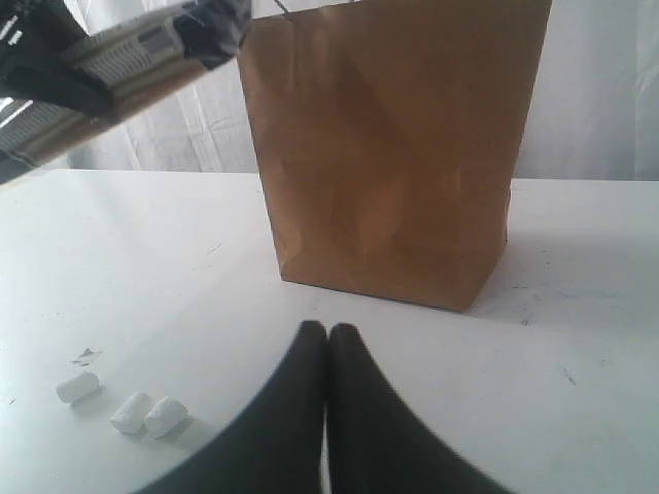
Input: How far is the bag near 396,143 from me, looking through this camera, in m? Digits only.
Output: 0.427
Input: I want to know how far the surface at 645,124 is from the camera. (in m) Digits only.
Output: 0.672
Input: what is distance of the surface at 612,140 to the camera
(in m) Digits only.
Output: 0.702
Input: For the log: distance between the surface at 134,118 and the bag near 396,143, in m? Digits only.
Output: 0.955
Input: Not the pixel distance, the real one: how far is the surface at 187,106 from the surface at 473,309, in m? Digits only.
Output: 0.832
